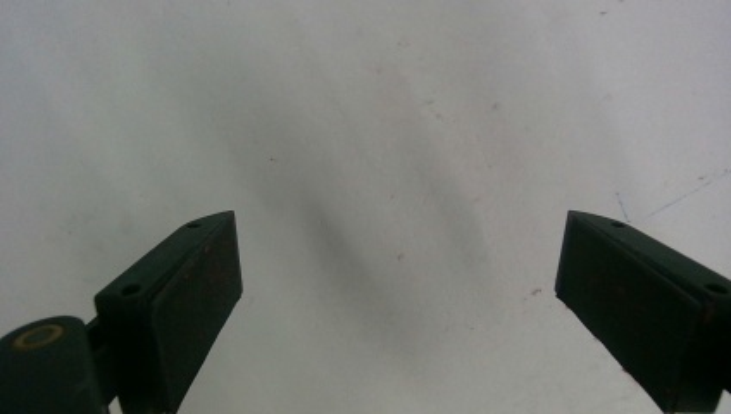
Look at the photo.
[request] So how far away from us is point (314,40) in this picture? Answer in a sentence.
[reply] Point (314,40) lies at roughly 128 mm from the camera.
[request] In this picture, how far from the camera is point (131,111)? Answer in a sentence.
[reply] From the lens, point (131,111) is about 128 mm away.
[request] How much distance lies between the bare white sheet near (362,111) and point (314,40), point to point? Answer in a sentence.
[reply] The straight-line distance between the bare white sheet near (362,111) and point (314,40) is 29 mm.
[request] How far does the bare white sheet near (362,111) lie from the point of view of this shot? Answer in a sentence.
[reply] The bare white sheet near (362,111) has a depth from the camera of 133 mm.
[request] distance from camera to point (450,100)? Answer in a sentence.
[reply] The distance between the lens and point (450,100) is 134 mm.
[request] Tell me how far it is between point (121,66) and point (206,64). Answer in a sentence.
[reply] The direct distance between point (121,66) and point (206,64) works out to 28 mm.
